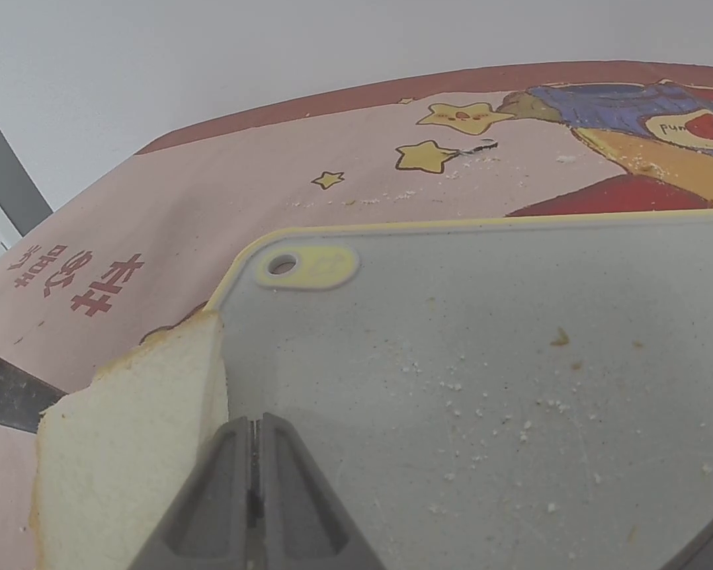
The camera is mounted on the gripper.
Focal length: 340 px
Tell me how far into the scene point [141, 526] sits, measured from the camera. Use cm.
Answer: 5.8
Which is closer to the camera if you compare point [547, 280] and point [429, 453]?
Answer: point [429, 453]
Report the depth value at point [409, 18]. Use cm.
Answer: 30.8
Calculate the distance from point [338, 245] to point [141, 526]. Use cm.
Answer: 12.5
Is point [324, 72] out past 18 cm from the camera? Write 1 for yes and 0 for no.
Answer: 1
At what distance from the camera does point [338, 245] appear (cm)?
Answer: 15.3
